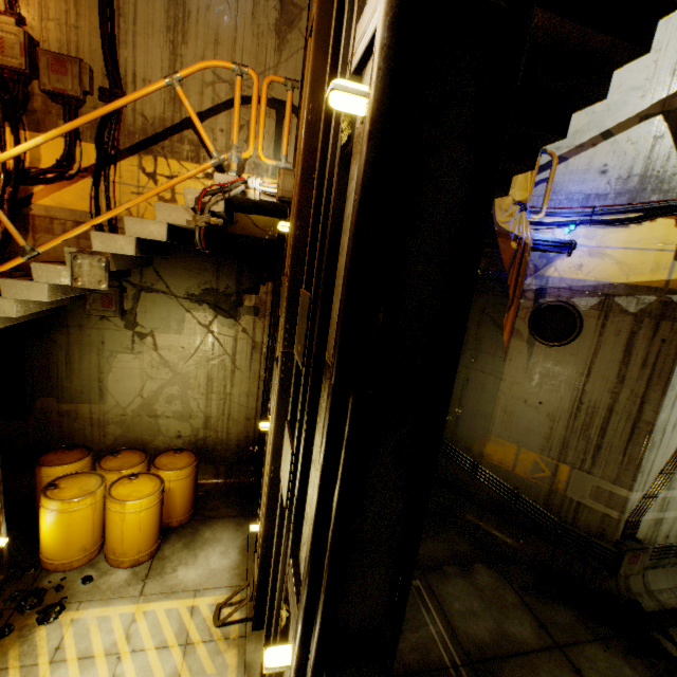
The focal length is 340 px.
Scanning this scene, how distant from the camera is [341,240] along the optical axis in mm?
1785

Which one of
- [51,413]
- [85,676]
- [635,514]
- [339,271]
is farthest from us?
[51,413]

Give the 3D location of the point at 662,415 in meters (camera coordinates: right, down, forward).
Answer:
(5.11, 1.21, 5.34)

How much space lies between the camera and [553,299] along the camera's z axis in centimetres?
614

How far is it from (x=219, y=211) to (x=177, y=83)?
5.05 ft

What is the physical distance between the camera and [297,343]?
2.39m

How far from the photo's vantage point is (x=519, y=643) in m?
4.98

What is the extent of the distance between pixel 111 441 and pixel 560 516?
8.83m

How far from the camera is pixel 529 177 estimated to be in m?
5.43

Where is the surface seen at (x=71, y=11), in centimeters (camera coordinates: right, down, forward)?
(-414, -507, 524)

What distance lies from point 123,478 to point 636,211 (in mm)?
9229

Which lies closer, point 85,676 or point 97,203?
point 85,676

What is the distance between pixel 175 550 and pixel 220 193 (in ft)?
18.9

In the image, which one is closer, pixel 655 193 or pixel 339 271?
pixel 339 271

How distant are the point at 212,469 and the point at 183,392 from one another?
6.15 feet

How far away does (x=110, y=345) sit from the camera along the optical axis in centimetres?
645

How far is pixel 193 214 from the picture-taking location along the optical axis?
14.8 ft

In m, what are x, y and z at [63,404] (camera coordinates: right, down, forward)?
(-5.27, 1.27, 6.50)

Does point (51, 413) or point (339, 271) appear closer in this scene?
point (339, 271)

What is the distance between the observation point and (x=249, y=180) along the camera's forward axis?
4.48m

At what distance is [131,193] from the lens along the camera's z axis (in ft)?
19.6

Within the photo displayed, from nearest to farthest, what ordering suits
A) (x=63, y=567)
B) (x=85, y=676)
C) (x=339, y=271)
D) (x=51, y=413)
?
(x=339, y=271), (x=85, y=676), (x=63, y=567), (x=51, y=413)

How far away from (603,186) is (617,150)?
54 cm
